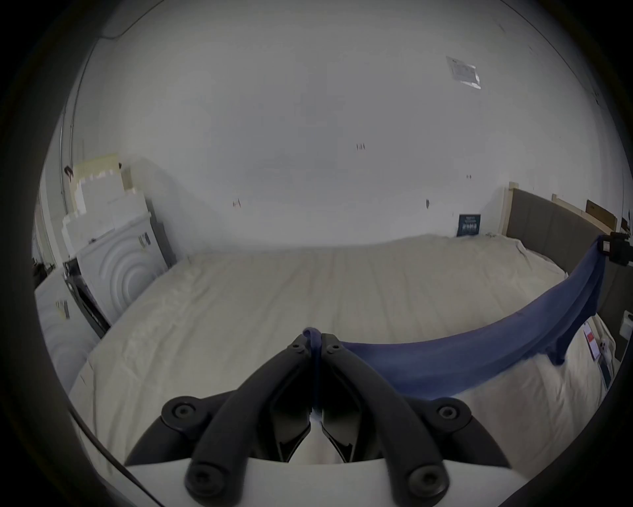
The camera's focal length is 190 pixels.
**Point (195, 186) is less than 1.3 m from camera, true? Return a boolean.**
True

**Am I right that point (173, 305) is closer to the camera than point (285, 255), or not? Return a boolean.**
True

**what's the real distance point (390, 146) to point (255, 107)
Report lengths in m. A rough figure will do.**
0.65 m

